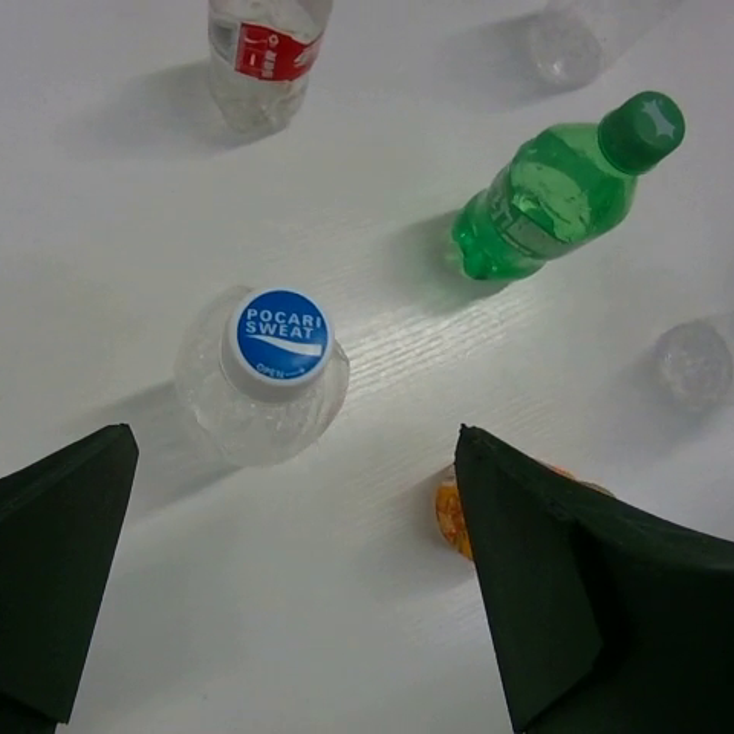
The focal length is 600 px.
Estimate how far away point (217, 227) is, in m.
0.376
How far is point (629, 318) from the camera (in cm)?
42.1
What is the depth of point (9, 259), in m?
0.352
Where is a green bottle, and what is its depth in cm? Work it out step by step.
Pixel: (566, 190)
Edge pixels: (540, 134), (597, 235)
Apparent size = sqrt((597 - 540)**2 + (235 - 134)**2) = 116 px
Actual size ~ 5.9 cm
Distance from the camera = focal length * actual size / apparent size = 600 * 5.9 / 116 = 30.5 cm
